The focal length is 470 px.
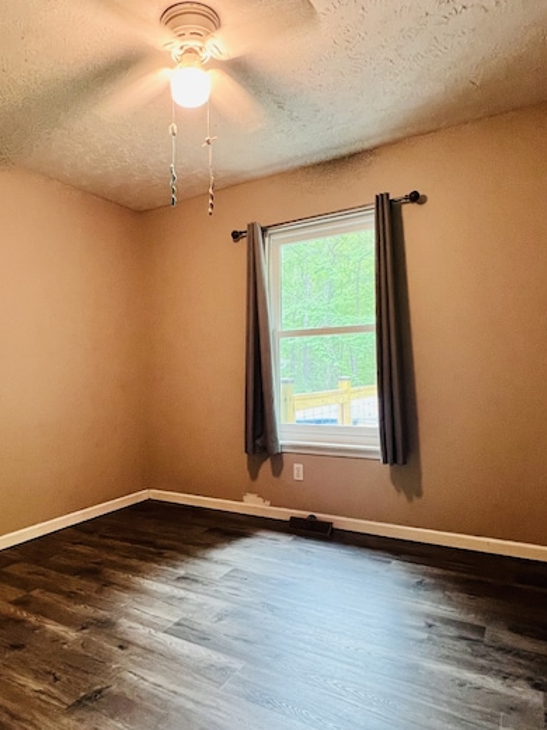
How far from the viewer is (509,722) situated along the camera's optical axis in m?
1.47

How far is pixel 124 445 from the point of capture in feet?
12.5

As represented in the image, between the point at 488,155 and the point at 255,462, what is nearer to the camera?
the point at 488,155

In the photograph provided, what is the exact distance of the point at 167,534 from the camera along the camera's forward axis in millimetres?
3110

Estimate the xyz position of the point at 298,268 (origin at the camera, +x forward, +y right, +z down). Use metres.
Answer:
(3.63, 0.15, -0.70)

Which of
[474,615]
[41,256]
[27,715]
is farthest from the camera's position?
[41,256]

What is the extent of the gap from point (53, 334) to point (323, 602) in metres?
2.49

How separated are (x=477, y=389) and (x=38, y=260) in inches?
117

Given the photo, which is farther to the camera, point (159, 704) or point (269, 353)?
point (269, 353)

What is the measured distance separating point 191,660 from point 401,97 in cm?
285

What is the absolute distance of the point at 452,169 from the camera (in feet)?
9.98

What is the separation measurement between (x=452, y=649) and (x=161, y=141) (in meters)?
3.01

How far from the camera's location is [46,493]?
311 cm

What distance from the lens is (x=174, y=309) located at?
13.0ft

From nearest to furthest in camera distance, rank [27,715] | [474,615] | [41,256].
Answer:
1. [27,715]
2. [474,615]
3. [41,256]

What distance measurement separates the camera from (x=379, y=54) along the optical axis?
7.44ft

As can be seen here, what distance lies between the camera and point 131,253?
398 centimetres

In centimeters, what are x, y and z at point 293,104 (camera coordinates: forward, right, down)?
(264, 8, -136)

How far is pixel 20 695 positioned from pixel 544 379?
9.49ft

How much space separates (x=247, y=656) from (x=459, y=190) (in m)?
2.76

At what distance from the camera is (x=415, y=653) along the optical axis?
1814mm

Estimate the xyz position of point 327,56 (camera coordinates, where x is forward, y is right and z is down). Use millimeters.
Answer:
(2250, 213, -1354)

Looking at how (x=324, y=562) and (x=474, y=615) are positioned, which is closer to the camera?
(x=474, y=615)
